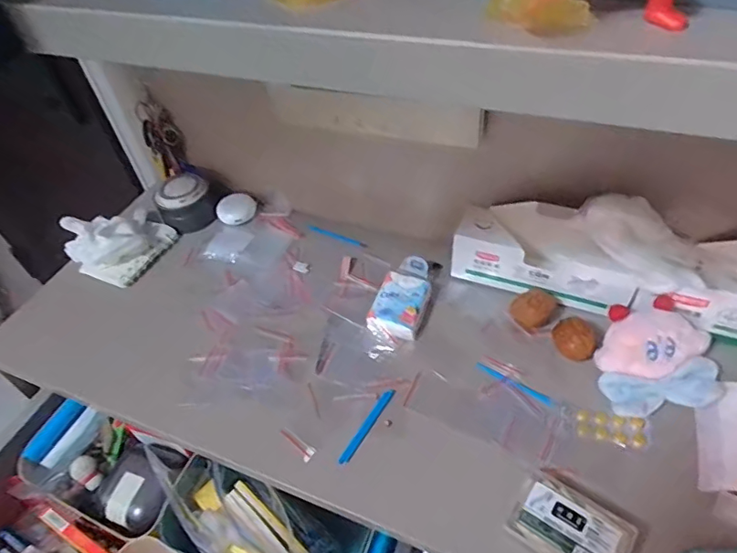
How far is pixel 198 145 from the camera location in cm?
60.7

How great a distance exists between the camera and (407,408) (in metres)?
0.463

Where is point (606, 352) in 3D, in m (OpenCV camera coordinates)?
(0.206, 0.065, 0.447)

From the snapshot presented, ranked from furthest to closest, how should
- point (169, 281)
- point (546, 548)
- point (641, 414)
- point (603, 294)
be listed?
point (169, 281) > point (603, 294) > point (641, 414) > point (546, 548)

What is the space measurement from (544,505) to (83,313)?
20.18 inches

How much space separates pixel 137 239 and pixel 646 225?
1.706 ft

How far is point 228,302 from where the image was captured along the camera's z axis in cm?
55.4

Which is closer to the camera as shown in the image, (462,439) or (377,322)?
(462,439)

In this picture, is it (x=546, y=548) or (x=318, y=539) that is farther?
(x=318, y=539)

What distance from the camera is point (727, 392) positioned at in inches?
16.72

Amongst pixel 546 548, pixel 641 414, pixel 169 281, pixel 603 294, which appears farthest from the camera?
pixel 169 281

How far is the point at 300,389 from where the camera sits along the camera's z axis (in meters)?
0.480

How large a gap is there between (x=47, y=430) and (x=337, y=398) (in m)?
0.348

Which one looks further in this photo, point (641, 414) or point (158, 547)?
point (158, 547)

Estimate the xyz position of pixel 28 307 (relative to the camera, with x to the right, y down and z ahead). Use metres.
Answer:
(-0.370, 0.034, 0.563)

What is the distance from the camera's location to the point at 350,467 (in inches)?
17.14

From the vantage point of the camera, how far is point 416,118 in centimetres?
44.4

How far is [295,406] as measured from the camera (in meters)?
0.467

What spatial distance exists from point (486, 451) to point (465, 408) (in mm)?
40

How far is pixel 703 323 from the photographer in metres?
0.466

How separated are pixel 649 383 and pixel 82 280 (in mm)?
582

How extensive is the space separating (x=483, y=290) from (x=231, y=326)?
0.266m

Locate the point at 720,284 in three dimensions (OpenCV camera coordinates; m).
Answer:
(0.303, 0.007, 0.447)
